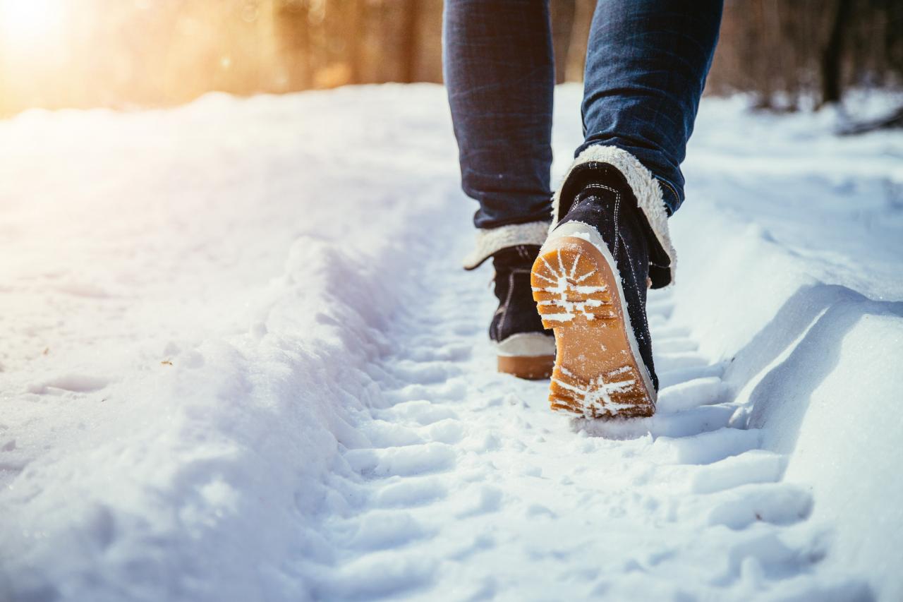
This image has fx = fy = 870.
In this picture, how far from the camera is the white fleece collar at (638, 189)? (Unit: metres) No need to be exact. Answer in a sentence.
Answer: From the viewpoint of this photo, the white fleece collar at (638, 189) is 0.82 metres away.
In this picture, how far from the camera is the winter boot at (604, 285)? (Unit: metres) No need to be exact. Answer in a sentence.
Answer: From the viewpoint of this photo, the winter boot at (604, 285) is 0.79 metres away.
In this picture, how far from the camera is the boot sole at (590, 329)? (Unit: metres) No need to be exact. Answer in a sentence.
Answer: From the viewpoint of this photo, the boot sole at (590, 329) is 0.81 metres away.
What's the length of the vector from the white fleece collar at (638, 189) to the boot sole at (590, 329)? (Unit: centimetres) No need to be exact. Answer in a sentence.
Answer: The 3D distance between the white fleece collar at (638, 189) and the boot sole at (590, 329) comes to 14 centimetres.
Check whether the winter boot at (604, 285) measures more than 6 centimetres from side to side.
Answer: yes
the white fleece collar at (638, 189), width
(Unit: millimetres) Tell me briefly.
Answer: The white fleece collar at (638, 189) measures 132 millimetres across.
